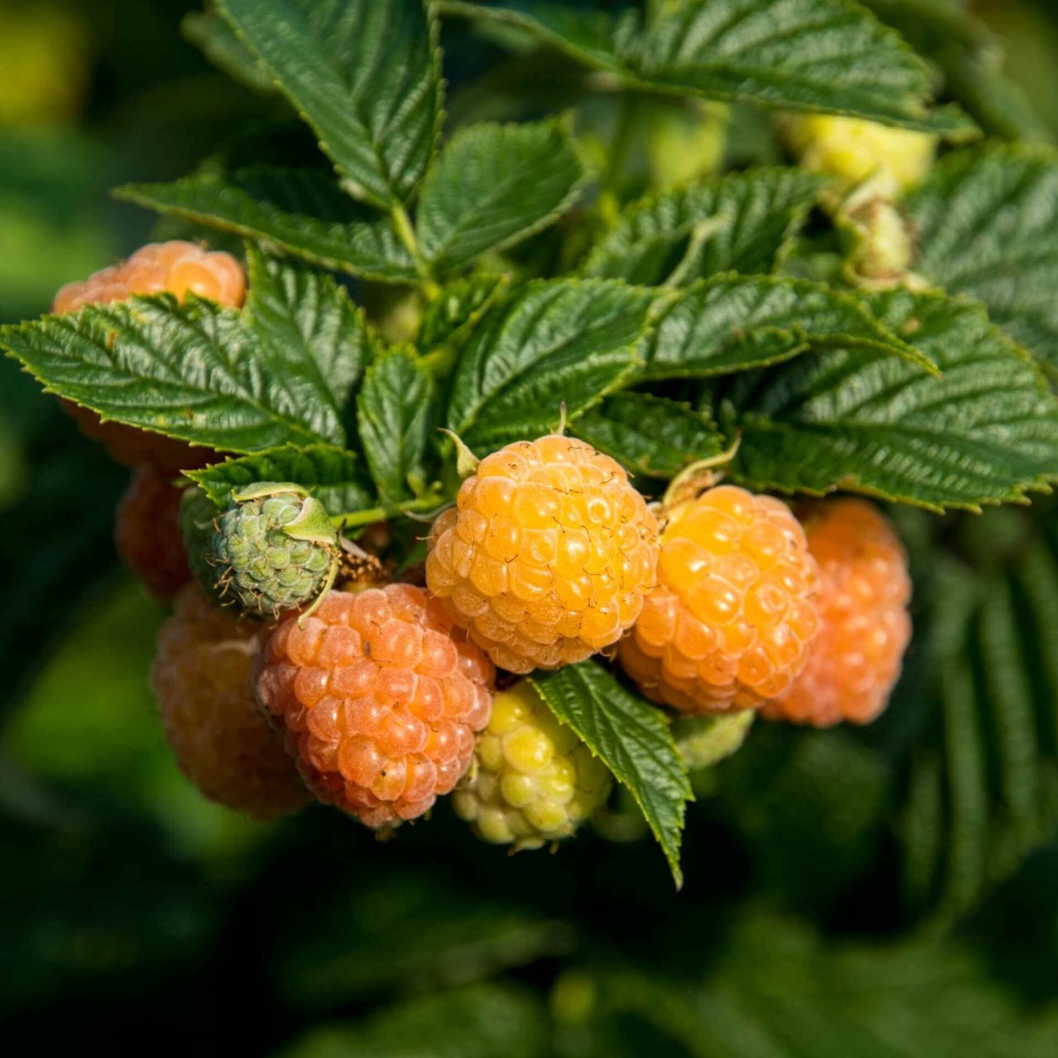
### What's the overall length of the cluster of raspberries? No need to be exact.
7 centimetres

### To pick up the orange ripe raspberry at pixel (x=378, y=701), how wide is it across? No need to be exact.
2 centimetres

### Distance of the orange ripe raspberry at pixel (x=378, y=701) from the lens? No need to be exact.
17 centimetres

